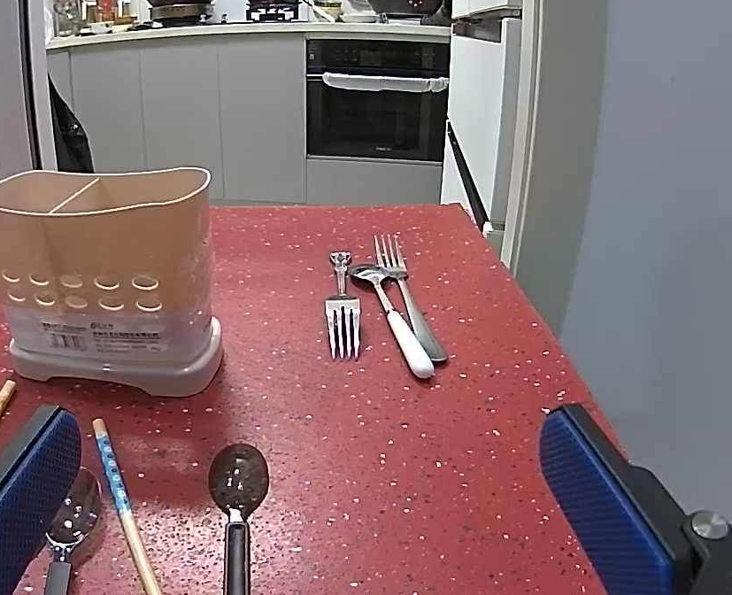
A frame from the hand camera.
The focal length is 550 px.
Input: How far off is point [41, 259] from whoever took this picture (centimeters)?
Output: Approx. 28.7 cm.
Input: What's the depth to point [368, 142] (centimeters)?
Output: Approx. 200.7 cm.
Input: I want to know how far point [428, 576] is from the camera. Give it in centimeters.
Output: Approx. 23.1 cm.
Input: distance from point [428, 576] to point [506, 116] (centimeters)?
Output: Approx. 56.6 cm.
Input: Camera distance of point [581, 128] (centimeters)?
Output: Approx. 49.7 cm.
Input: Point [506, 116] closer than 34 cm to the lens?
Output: No.
